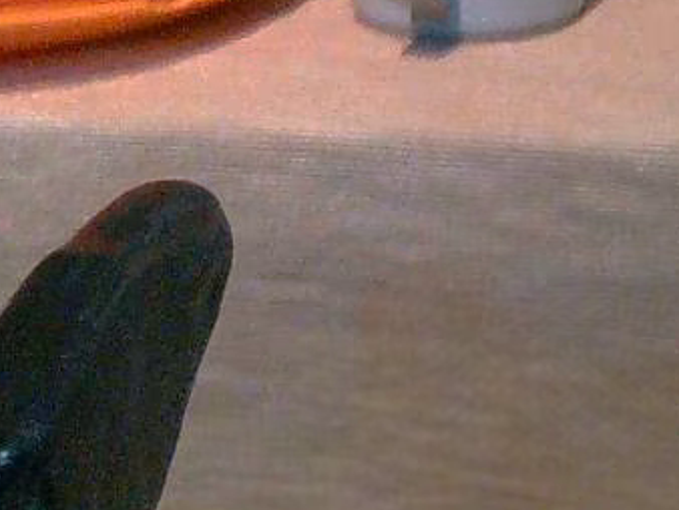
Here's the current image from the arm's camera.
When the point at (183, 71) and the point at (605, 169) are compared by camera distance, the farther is the point at (183, 71).
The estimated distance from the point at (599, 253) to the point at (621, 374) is 0.037 meters.
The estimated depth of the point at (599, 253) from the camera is 0.179 meters.
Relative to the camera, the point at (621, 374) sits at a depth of 0.198 meters.
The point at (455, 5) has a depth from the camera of 0.218 meters.
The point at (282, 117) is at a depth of 0.189 meters.
